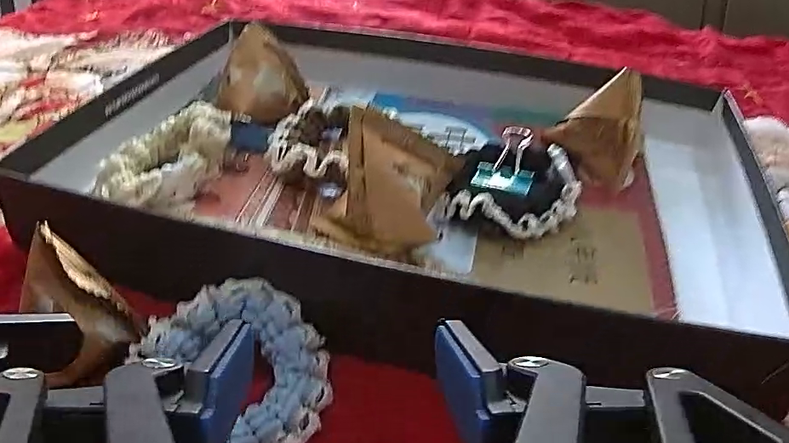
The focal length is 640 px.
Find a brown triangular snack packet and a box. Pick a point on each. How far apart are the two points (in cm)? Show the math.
Brown triangular snack packet: at (261, 83), depth ≈ 32.8 cm
Box: at (389, 306), depth ≈ 19.2 cm
Gap in the image plane ≈ 10.6 cm
Depth gap = 32.8 - 19.2 = 13.6 cm
Straight-line distance = √(gap in the image plane² + depth gap²) = √(10.6² + 13.6²) = 17.2 cm
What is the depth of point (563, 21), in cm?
53.4
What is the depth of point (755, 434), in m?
0.066
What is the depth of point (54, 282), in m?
0.191
